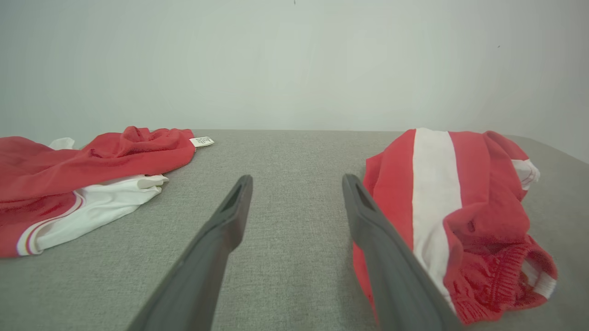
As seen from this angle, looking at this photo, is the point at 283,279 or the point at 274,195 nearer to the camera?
the point at 283,279

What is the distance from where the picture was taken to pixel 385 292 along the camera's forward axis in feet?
0.210

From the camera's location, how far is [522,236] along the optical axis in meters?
0.180

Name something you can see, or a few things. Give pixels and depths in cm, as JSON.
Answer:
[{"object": "garment", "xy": [478, 192], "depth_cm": 18.7}]

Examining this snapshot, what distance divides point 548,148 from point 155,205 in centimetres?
78.5

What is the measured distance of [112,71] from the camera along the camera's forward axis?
52.5 centimetres

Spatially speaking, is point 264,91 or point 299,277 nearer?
point 299,277

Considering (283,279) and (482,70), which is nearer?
(283,279)

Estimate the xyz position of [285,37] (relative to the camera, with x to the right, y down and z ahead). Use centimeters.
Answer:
(-2.2, -33.0, 52.9)

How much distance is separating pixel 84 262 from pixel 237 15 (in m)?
0.538

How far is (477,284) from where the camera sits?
0.175 meters

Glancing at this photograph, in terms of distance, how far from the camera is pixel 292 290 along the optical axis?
185mm

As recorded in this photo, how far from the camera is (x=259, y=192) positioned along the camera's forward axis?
0.905 feet

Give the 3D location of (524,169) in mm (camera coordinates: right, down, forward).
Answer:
(233, -7, 220)

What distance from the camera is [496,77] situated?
0.632 m

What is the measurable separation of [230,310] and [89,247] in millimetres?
155

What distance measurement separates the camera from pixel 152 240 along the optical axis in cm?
21.6

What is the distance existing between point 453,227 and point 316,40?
20.61 inches
